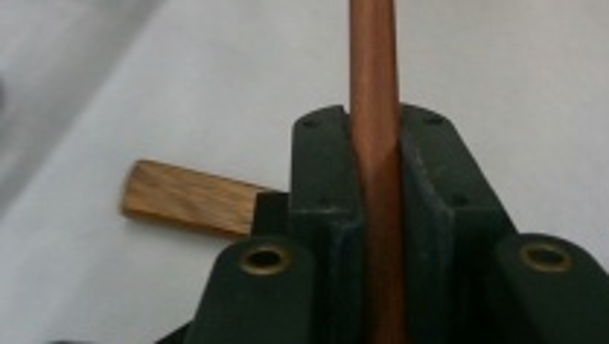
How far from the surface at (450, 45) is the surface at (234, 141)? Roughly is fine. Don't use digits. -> Seven centimetres.
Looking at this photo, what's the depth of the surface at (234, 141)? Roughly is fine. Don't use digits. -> Eighteen centimetres.
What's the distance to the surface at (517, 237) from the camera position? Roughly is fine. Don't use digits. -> Seven centimetres.
